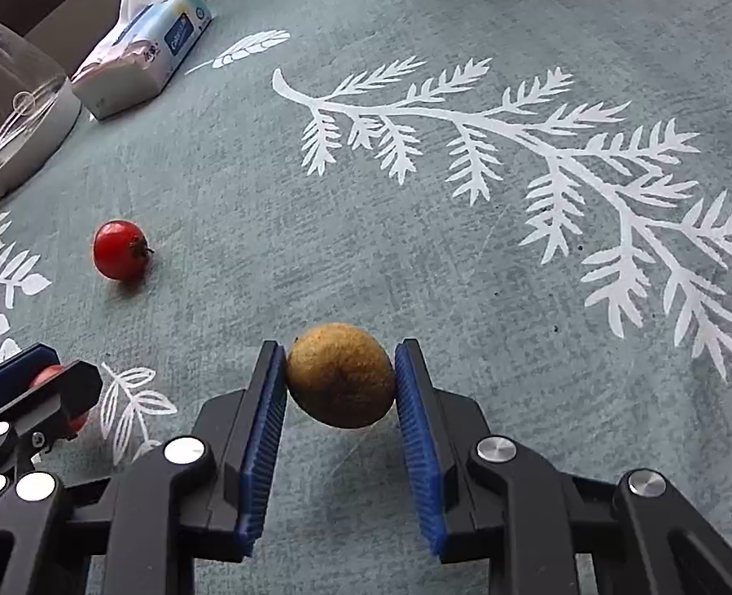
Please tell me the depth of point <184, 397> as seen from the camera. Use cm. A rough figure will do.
17 centimetres.
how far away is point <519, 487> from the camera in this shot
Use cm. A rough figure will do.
7 centimetres.
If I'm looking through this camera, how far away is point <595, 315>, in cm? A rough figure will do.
13 centimetres.
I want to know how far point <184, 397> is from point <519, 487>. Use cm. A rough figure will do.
13 centimetres.
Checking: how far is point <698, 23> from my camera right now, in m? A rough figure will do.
0.16 metres.
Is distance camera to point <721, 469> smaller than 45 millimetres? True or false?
False.
